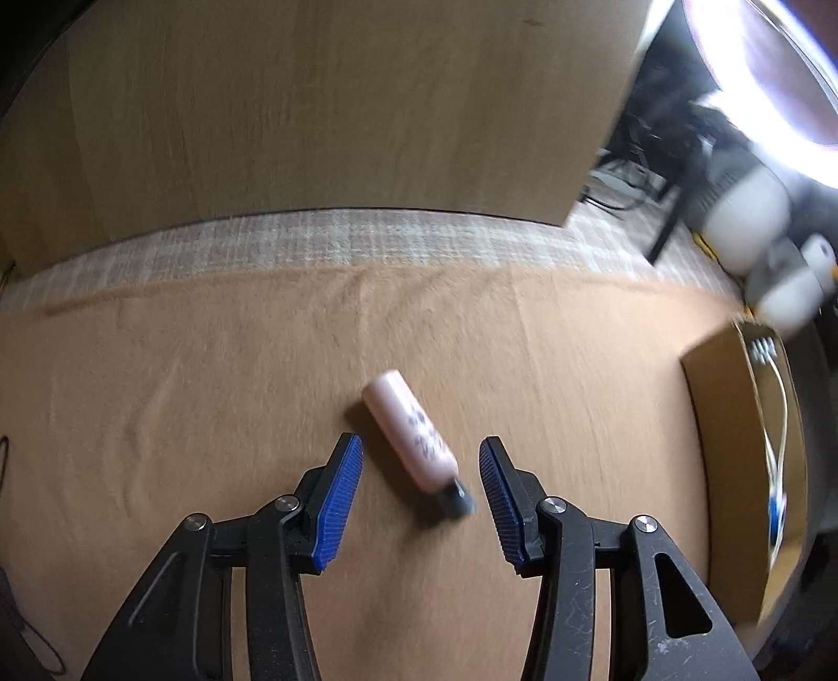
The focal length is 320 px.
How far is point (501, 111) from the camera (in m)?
0.15
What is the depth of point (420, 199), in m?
0.21
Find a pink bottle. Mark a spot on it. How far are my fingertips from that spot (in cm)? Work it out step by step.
Where the fingertips would meet: pixel (420, 441), depth ~ 13.1 cm
Pink bottle: pixel (429, 459), depth ~ 12.6 cm
Ahead = object depth - fingertip depth = 12.6 - 13.1 = -0.5 cm
Right of the fingertips ~ 0.4 cm
Down from the fingertips ~ 0.7 cm
Straight-line distance = sqrt(ahead**2 + right**2 + down**2) = sqrt((-0.5)**2 + 0.4**2 + 0.7**2) = 0.9 cm
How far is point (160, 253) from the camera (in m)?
0.16
